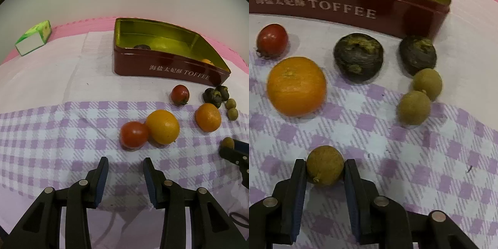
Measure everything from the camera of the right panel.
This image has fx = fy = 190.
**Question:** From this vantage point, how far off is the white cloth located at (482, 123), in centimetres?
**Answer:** About 15.6 centimetres from the camera.

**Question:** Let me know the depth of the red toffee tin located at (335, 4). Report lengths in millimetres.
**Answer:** Close to 140 millimetres.

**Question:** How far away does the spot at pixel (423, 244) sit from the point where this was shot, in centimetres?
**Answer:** 7.3 centimetres, roughly.

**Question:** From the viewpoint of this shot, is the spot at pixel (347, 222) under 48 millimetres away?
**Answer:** no

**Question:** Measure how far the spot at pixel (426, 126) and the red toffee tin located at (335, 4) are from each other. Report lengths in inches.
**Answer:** Approximately 4.9 inches.

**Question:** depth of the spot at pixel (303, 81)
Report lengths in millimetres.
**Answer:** Approximately 110 millimetres.

